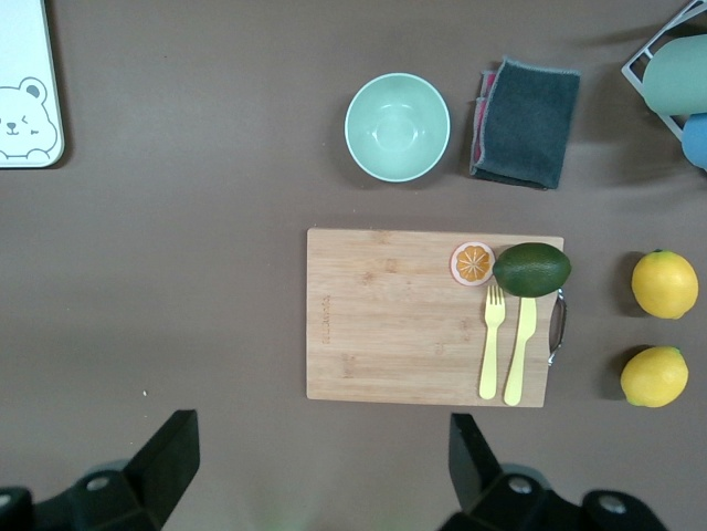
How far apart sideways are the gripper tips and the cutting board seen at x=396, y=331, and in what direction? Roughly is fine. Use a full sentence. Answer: To line the gripper up with the cutting board seen at x=396, y=331, it needs to move 3 in to the right.
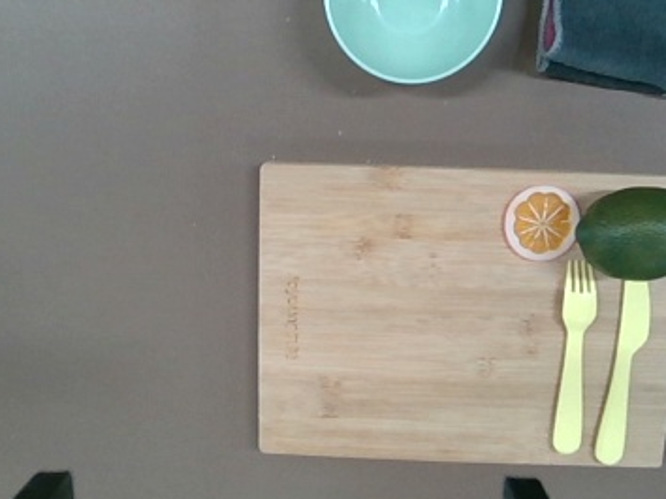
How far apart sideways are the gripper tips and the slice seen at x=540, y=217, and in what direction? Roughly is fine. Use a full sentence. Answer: To line the gripper up with the slice seen at x=540, y=217, it needs to move 6 in to the right.
